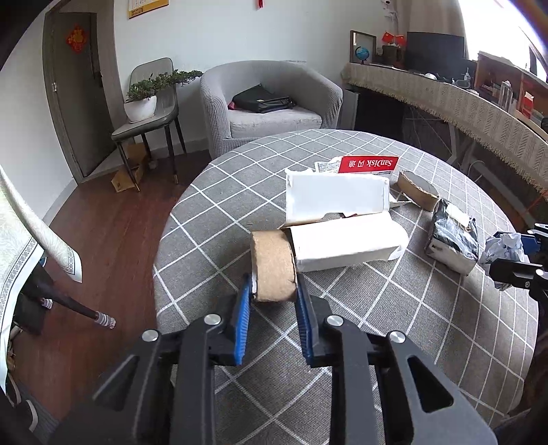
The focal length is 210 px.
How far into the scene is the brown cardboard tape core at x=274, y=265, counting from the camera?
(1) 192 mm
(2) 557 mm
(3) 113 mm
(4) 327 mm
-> (3)
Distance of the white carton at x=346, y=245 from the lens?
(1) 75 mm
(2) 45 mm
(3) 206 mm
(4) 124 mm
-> (4)
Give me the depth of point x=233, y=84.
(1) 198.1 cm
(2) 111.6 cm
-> (2)
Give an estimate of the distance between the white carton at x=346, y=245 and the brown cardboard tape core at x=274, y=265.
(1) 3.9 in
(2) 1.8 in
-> (2)
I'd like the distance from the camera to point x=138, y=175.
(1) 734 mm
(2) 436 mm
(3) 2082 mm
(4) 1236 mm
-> (4)
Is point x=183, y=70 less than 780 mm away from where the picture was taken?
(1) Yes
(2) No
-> (2)
